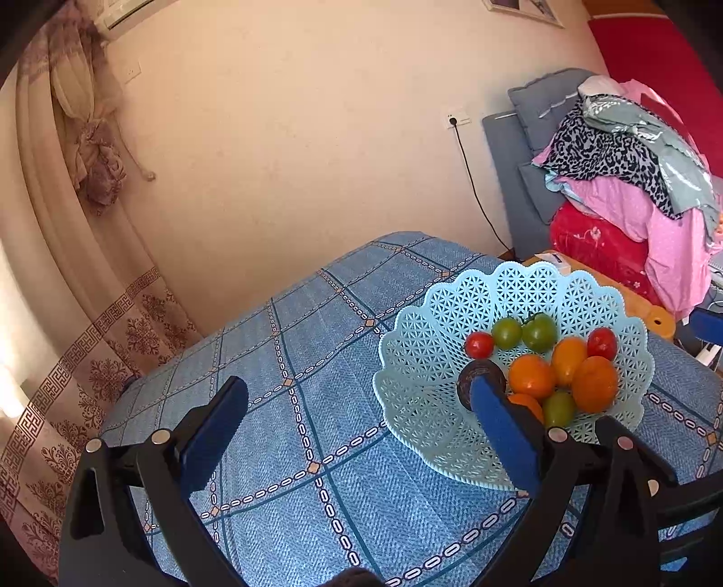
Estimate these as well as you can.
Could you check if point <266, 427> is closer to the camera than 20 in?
Yes
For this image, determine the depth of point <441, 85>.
Close to 103.0 cm.
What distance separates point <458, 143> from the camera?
117.4 cm.
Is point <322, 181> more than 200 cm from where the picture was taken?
No
